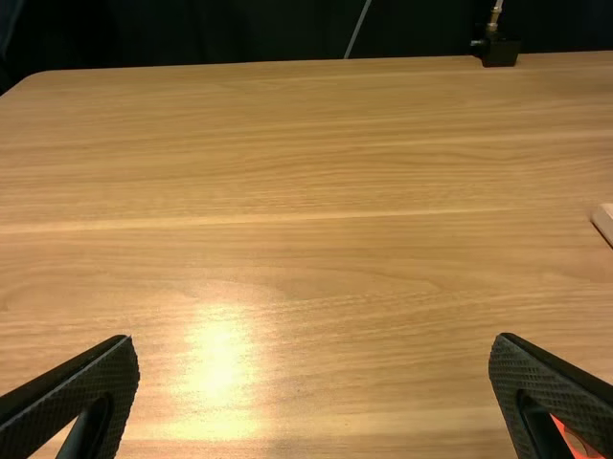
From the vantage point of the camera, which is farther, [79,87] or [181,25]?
[181,25]

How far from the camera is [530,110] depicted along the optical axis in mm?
438

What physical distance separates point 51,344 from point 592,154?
1.593 feet

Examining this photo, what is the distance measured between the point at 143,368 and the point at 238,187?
0.574 ft

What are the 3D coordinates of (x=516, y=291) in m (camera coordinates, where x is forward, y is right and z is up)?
(0.252, 0.140, -0.043)

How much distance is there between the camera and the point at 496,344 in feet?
0.258

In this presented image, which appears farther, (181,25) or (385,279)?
(181,25)

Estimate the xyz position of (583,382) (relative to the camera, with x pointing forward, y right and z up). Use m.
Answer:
(0.063, 0.047, -0.026)

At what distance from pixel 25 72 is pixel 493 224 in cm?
71.6

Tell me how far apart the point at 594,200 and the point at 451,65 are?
12.22 inches

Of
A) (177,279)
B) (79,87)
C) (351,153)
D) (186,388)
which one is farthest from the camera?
(79,87)

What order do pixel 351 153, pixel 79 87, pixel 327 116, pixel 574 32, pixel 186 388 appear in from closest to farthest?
pixel 186 388 → pixel 351 153 → pixel 327 116 → pixel 79 87 → pixel 574 32

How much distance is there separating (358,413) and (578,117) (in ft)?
1.398

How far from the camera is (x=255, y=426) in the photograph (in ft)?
0.637

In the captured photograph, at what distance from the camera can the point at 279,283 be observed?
26.2 centimetres

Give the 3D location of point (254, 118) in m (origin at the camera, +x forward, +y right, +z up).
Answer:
(0.438, -0.065, 0.129)

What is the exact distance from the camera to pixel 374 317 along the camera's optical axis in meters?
0.240

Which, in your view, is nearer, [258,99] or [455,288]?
[455,288]

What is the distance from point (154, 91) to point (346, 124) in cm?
27.0

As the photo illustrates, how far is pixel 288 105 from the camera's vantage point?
459 mm

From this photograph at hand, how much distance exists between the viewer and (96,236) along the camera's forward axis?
0.300 metres

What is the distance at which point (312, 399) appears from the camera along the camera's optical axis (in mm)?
204

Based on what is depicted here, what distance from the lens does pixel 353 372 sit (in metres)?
0.214
